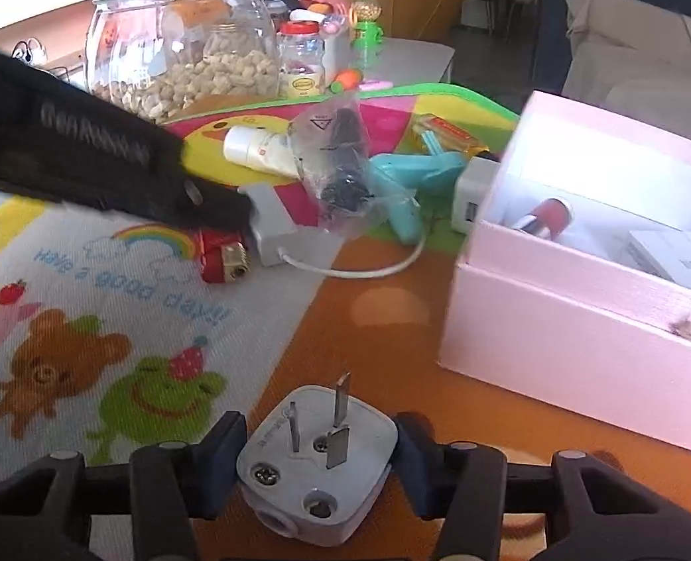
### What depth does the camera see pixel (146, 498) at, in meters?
0.069 m.

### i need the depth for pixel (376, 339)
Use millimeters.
208 mm.

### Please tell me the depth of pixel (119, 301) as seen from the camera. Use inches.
8.6 in.

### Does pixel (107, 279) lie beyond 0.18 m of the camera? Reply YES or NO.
YES.

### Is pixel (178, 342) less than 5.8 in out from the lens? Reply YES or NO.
NO.

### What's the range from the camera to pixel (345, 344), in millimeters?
205 mm.

